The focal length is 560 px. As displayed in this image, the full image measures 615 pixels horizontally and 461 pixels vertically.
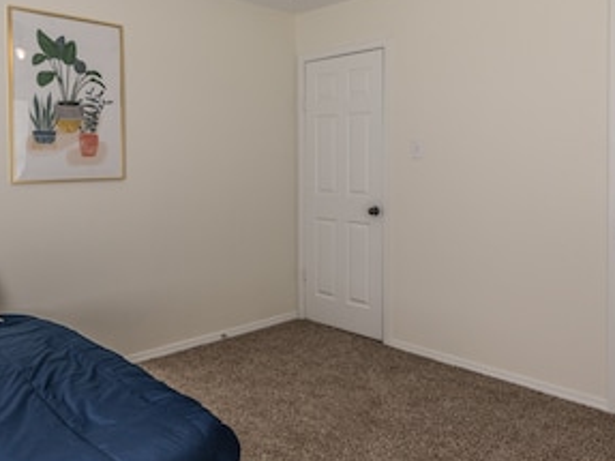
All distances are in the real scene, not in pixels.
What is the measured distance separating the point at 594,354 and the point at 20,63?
3.37m

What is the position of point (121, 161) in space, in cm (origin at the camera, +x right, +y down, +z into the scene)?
(-114, -43, 338)

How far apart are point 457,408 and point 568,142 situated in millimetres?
1493

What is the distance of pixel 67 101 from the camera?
3.11 metres

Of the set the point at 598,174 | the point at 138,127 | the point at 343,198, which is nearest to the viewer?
the point at 598,174

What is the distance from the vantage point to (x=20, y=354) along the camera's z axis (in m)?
2.33

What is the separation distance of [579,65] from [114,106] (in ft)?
8.57

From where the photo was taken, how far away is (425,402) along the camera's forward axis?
3053 mm

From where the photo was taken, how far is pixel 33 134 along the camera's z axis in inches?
118

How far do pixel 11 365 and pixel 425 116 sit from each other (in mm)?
2622

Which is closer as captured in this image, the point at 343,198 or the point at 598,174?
the point at 598,174

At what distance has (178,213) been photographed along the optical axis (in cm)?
371

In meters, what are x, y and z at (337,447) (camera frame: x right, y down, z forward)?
(0.13, 0.94, 2.61)

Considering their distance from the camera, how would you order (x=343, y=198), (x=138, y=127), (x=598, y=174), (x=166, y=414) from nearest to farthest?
(x=166, y=414)
(x=598, y=174)
(x=138, y=127)
(x=343, y=198)

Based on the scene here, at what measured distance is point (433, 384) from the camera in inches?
129

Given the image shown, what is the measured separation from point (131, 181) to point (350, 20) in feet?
6.18

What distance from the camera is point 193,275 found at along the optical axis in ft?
12.6

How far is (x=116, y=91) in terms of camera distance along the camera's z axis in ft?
10.8

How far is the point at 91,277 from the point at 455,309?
86.9 inches

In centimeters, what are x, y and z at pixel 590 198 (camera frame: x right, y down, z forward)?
(145, -18, 287)

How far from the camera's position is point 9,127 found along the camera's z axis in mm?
2912

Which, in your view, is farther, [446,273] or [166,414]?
[446,273]
